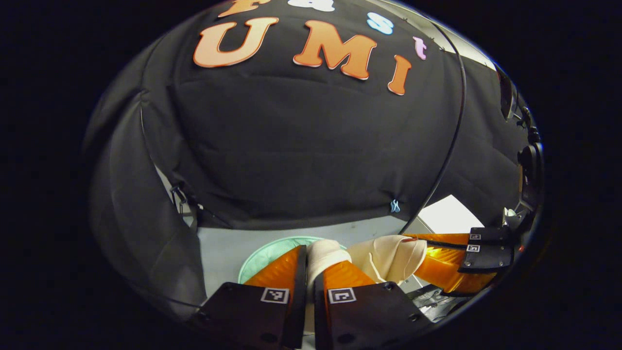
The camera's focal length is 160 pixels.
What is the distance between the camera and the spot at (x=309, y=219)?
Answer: 101.3 centimeters.
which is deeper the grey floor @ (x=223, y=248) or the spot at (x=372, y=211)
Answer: The spot at (x=372, y=211).
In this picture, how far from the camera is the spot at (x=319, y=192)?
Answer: 87.9 centimeters.
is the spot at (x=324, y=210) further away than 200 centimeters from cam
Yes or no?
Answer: No.
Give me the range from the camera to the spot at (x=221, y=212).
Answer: 83.3 centimeters.
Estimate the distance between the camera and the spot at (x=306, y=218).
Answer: 101.7 centimeters.
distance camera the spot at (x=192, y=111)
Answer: 42.4 centimeters.
